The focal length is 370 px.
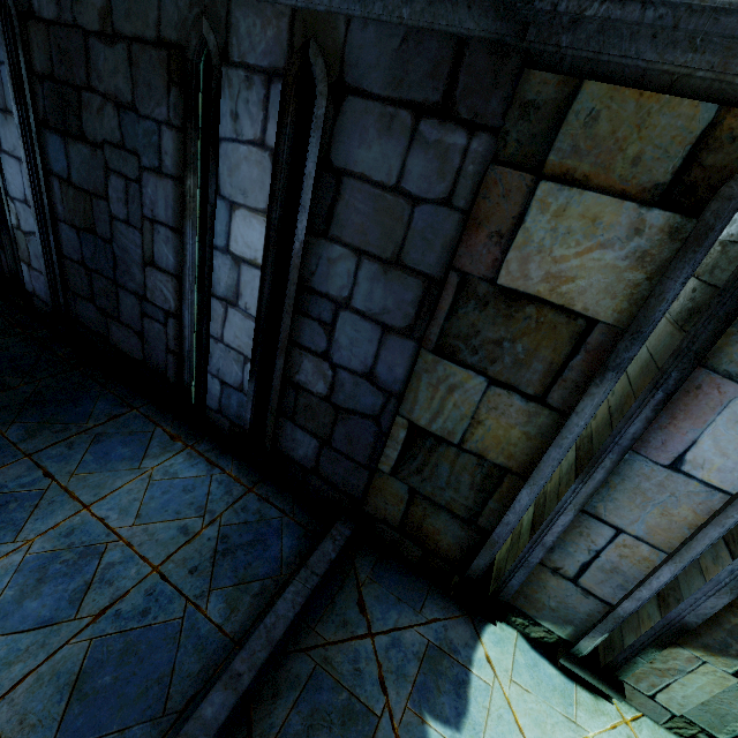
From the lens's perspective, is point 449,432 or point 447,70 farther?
point 449,432

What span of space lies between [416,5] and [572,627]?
446 centimetres

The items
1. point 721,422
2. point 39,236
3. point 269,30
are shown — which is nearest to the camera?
point 721,422

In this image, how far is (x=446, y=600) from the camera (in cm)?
337

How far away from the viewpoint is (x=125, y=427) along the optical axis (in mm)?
4109

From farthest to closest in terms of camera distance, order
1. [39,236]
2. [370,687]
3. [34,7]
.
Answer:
[39,236] > [34,7] > [370,687]

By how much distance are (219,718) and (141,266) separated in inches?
156

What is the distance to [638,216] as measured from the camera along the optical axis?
1.95 meters

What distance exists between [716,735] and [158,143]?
6.52 metres

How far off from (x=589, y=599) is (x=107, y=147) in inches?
229

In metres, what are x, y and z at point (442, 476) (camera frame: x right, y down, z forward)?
(0.62, 0.91, 3.11)

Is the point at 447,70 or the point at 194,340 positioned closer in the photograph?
the point at 447,70

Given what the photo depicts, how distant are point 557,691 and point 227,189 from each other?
4.89 meters

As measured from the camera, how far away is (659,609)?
2713 mm

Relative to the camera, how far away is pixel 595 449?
2508 millimetres

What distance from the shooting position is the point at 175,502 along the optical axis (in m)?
3.50

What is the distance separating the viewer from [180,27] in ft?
9.12

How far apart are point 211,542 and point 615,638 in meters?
3.49

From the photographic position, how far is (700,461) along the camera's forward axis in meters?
2.20

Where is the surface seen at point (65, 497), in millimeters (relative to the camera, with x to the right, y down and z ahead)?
(-2695, 1141, 3273)

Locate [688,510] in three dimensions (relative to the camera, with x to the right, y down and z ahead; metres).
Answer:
(2.01, 0.89, 2.32)

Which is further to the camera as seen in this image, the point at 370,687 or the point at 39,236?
the point at 39,236

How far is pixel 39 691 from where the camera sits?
2.23 meters
